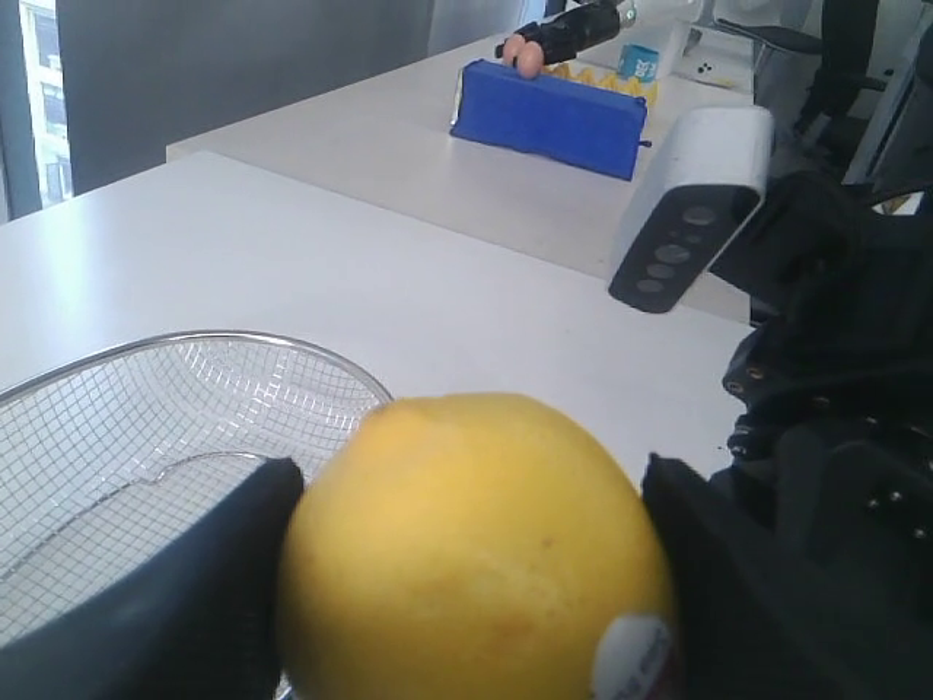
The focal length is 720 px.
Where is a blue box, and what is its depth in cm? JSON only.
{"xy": [551, 121], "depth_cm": 103.3}
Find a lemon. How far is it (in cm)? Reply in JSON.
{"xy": [474, 549], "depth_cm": 8.8}
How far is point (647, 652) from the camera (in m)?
0.089
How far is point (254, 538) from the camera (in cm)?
9.0
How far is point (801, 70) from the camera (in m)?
2.603
